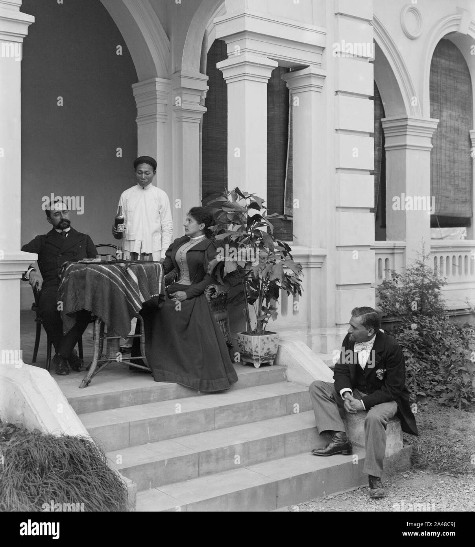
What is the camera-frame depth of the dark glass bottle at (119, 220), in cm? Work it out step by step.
Edge pixels: (121, 206), (115, 238)
Real span parallel to the image plane ≈ 33.8 cm
Apparent span = √((121 − 115)² + (238 − 206)²) = 33 px
Focal length ≈ 670 px
Distance from the camera = focal length × real span ÷ apparent span = 670 × 33.8 ÷ 33 = 686.2 cm
